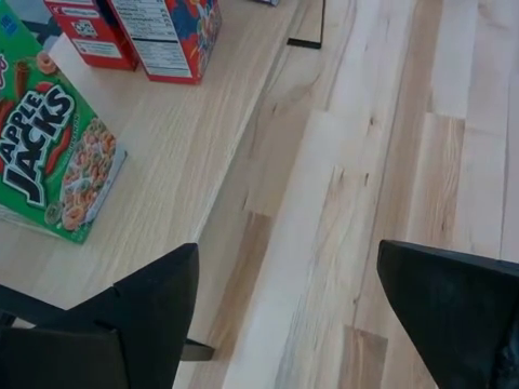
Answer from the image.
the green cereal box at (8, 134) axial distance ahead of gripper: 0.058 m
measured depth of the red cereal box at (171, 27): 0.219 m
the green cereal box at (8, 134) left/right of gripper: Left
sideways and up-down TCP shift to the red cereal box at (171, 27): Left 0.064 m; up 0.081 m
Wrist camera up/down from the gripper's centerline toward the green cereal box at (8, 134): Up
